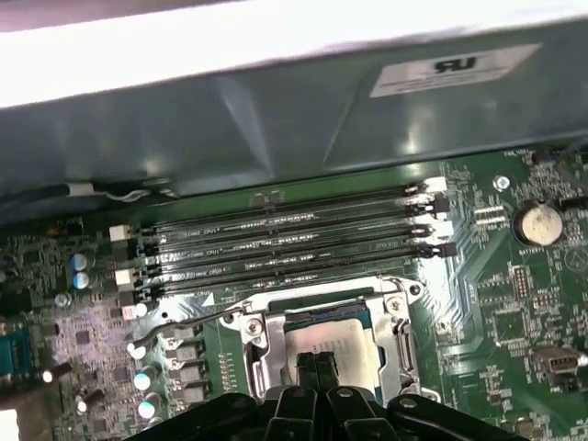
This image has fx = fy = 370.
Looking at this photo, would you say the spot at [444, 369] is nearer to the camera than the spot at [332, 39]?
A) No
B) Yes

A) No

I wonder if the spot at [192, 158] is further away from the camera than the spot at [217, 374].
A) No
B) Yes

A) No

Camera-to-spot at [585, 130] range?
A) 28.4 centimetres
B) 17.9 centimetres

B) 17.9 centimetres

If you stretched a string from the spot at [332, 39] straight to the spot at [585, 130], how long would it be?
A) 6.4 centimetres
B) 18.3 centimetres
C) 3.8 centimetres
D) 10.8 centimetres

B) 18.3 centimetres

Estimate depth: the spot at [202, 398].
A) 17.7 centimetres
B) 10.1 centimetres

A) 17.7 centimetres

Need depth of the spot at [66, 295] from the camera.
A) 18.4 centimetres
B) 64.6 centimetres
C) 34.5 centimetres

A) 18.4 centimetres

